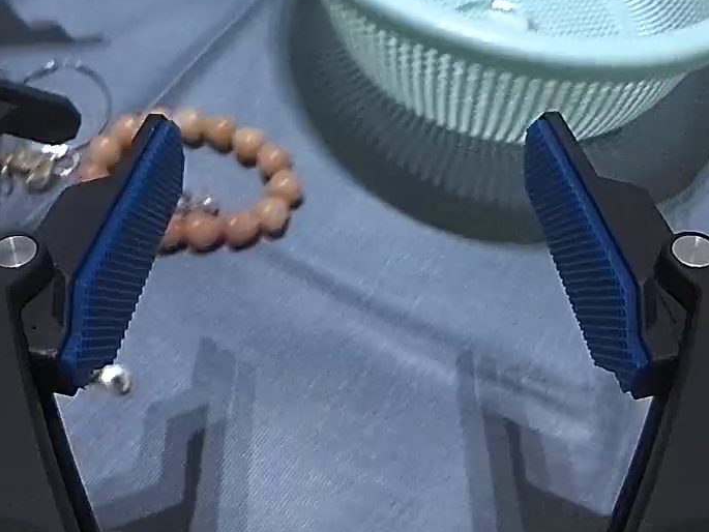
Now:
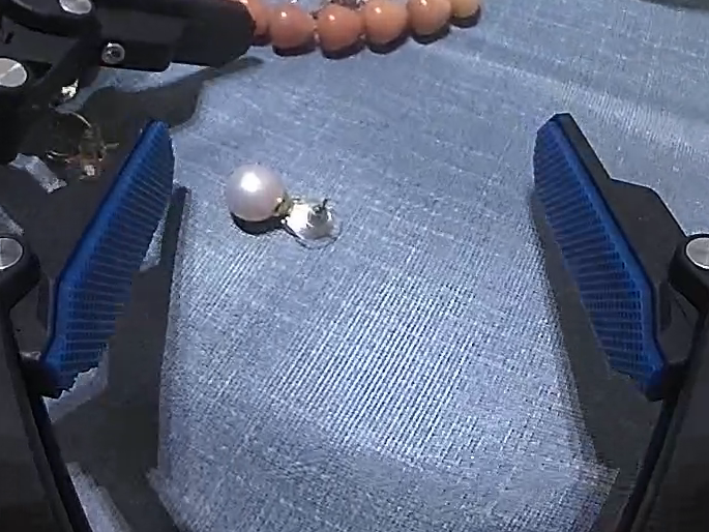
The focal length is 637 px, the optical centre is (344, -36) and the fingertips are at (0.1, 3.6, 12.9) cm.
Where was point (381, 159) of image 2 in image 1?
[174, 345]
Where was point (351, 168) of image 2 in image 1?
[152, 348]
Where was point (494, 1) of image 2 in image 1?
[302, 218]
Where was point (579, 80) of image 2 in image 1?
[352, 299]
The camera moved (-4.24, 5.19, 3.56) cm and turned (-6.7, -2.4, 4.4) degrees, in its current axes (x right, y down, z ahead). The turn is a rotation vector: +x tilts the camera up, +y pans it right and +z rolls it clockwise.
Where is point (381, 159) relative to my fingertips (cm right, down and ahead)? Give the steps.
In image 1: (174, 345)
Lens distortion: too large to triangulate
Estimated depth ≈ 13.7 cm
Right of the camera = (x - centre x) · depth / focal length = (381 - 344) · 13.7 / 637 = 0.8 cm
Down from the camera = (y - centre y) · depth / focal length = (159 - (-36)) · 13.7 / 637 = 4.2 cm
From the fingertips = (right, down, depth) - fingertips = (0.8, 4.2, 13.7) - (0.1, 3.6, 12.9) = (0.7, 0.6, 0.8) cm
Between the fingers? maybe
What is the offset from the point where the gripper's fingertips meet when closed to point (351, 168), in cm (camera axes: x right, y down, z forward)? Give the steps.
In image 1: (152, 348)
Lens distortion: too large to triangulate
Estimated depth ≈ 13.5 cm
Right of the camera ≈ 0.2 cm
Down from the camera ≈ 4.5 cm
From the fingertips = (right, down, depth) - fingertips = (0.2, 4.5, 13.5) - (0.1, 3.6, 12.9) = (0.1, 0.9, 0.6) cm
Between the fingers? yes
